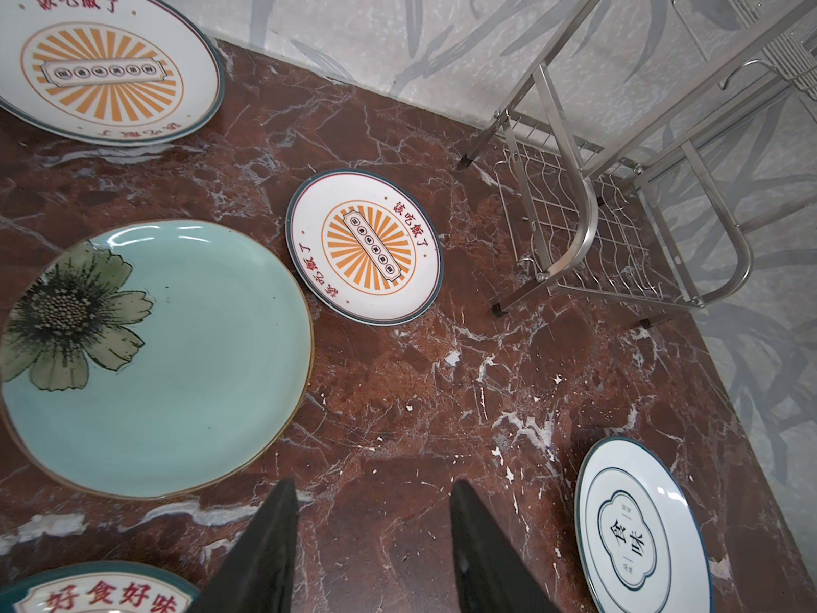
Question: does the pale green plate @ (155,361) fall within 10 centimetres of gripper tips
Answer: No

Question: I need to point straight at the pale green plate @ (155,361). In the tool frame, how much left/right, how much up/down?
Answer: 16.7 centimetres to the left and 6.4 centimetres down

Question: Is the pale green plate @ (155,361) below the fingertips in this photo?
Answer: No

